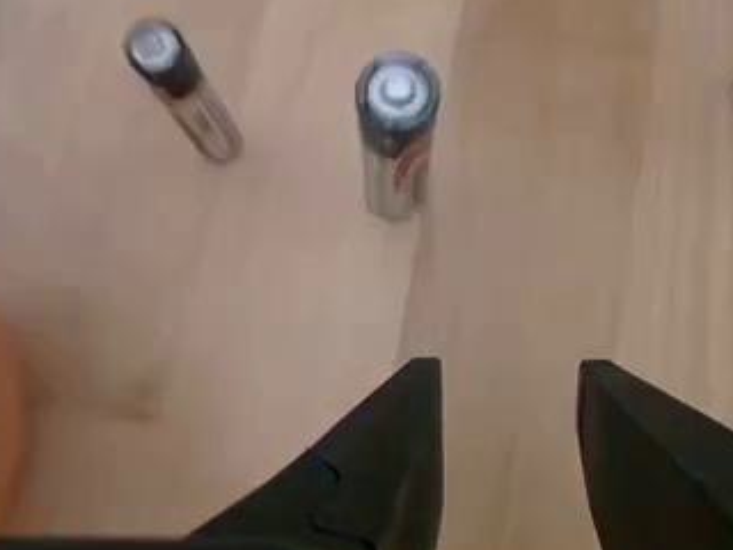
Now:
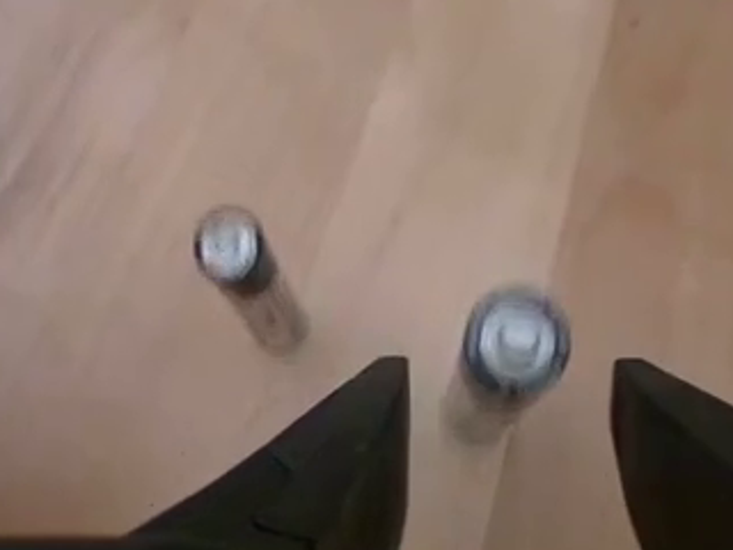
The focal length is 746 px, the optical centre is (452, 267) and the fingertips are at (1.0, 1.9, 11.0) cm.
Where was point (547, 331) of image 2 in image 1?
[420, 83]
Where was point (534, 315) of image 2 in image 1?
[410, 73]
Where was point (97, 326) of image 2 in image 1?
[60, 155]
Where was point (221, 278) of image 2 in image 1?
[148, 72]
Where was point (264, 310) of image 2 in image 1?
[197, 114]
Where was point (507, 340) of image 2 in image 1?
[388, 90]
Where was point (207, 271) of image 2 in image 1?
[138, 68]
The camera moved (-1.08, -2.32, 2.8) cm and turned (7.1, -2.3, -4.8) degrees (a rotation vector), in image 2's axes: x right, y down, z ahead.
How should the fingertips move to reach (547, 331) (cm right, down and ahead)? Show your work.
In image 1: (420, 83)
Lens distortion: small
With the camera's turn undone = (420, 83) rotated by (-7.1, 2.3, 4.8) degrees = (462, 178)
Parallax in y = 178 − 331 = -153 px
Pixels from centre = 178 − 267 = -89 px
Depth = (focal length × move down − pixels from centre × move ahead) ÷ parallax = (746 × (-2.32) − (-89) × 2.8) ÷ (-153) = (-1730.72 − (-249.2)) ÷ (-153) = -1481.52 ÷ (-153) = 9.7 cm
Right of the camera = (x − centre x) × depth ÷ focal length = (547 − 452) × 9.7 ÷ 746 = 1.2 cm
Down from the camera = (y − centre y) × depth ÷ focal length = (331 − 267) × 9.7 ÷ 746 = 0.8 cm
From the fingertips = (right, down, depth) − fingertips = (1.2, 0.8, 9.7) − (1.0, 1.9, 11.0) = (0.2, -1.1, -1.3) cm
Would closing now pinch that exact spot? maybe
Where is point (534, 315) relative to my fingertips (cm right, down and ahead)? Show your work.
In image 1: (410, 73)
Lens distortion: small
With the camera's turn undone = (410, 73) rotated by (-7.1, 2.3, 4.8) degrees = (453, 168)
Parallax in y = 168 − 315 = -147 px
Pixels from centre = 168 − 267 = -99 px
Depth = (focal length × move down − pixels from centre × move ahead) ÷ parallax = (746 × (-2.32) − (-99) × 2.8) ÷ (-147) = (-1730.72 − (-277.2)) ÷ (-147) = -1453.52 ÷ (-147) = 9.9 cm
Right of the camera = (x − centre x) × depth ÷ focal length = (534 − 452) × 9.9 ÷ 746 = 1.1 cm
Down from the camera = (y − centre y) × depth ÷ focal length = (315 − 267) × 9.9 ÷ 746 = 0.6 cm
From the fingertips = (right, down, depth) − fingertips = (1.1, 0.6, 9.9) − (1.0, 1.9, 11.0) = (0.1, -1.3, -1.1) cm
Would closing now pinch that exact spot? maybe
